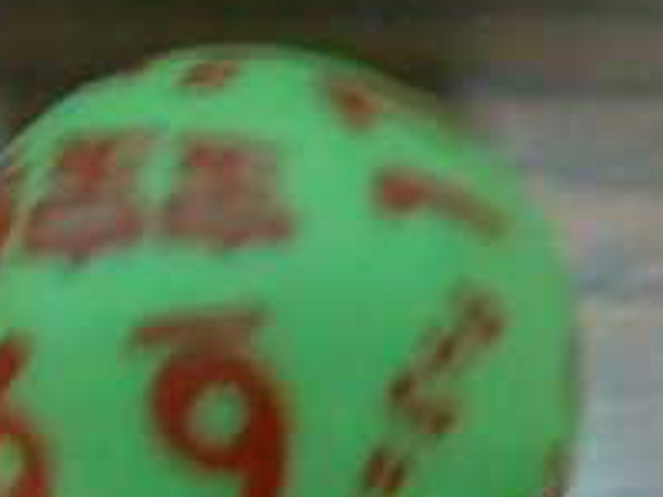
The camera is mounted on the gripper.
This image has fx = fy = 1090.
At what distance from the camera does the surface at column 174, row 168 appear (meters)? 0.091 meters
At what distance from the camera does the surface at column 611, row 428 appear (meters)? 0.163 meters
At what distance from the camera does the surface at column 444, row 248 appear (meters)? 0.092 meters
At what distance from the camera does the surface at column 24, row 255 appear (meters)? 0.092 meters
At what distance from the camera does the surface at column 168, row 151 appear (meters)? 0.092 meters
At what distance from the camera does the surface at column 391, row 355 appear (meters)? 0.088 meters
